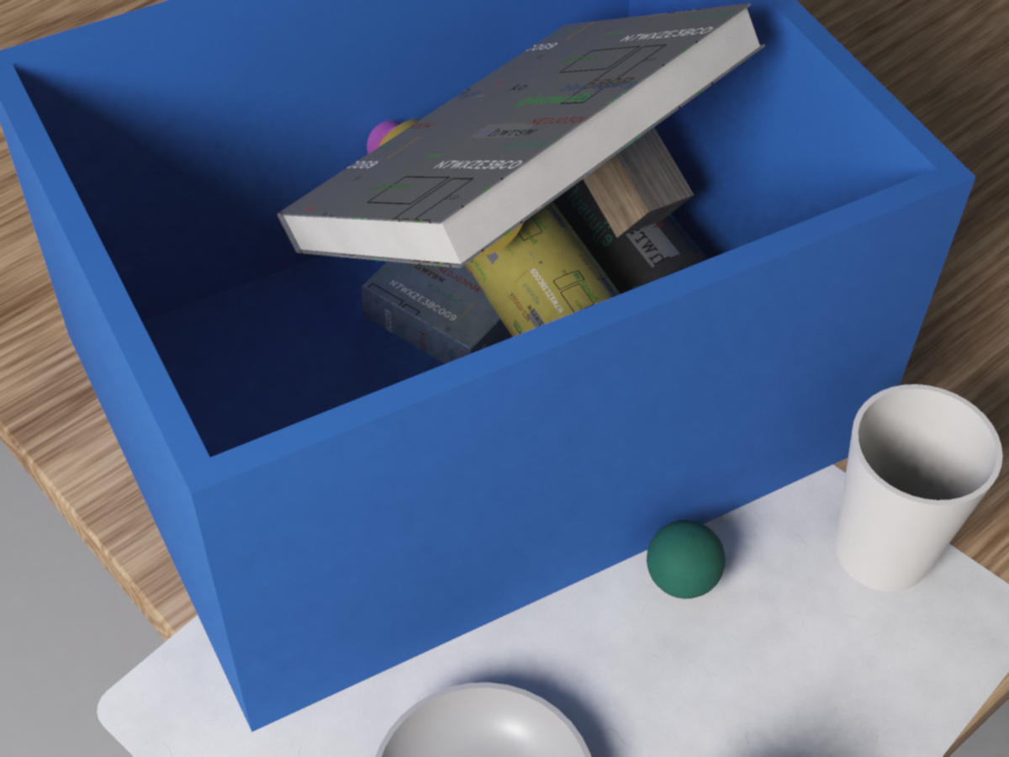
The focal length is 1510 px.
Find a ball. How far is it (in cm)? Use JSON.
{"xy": [685, 559], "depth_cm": 80.3}
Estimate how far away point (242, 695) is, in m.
0.747
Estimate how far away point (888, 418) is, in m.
0.809
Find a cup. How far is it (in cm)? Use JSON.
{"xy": [916, 462], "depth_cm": 83.3}
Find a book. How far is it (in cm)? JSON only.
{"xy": [519, 138], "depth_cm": 73.0}
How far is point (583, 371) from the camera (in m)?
0.684
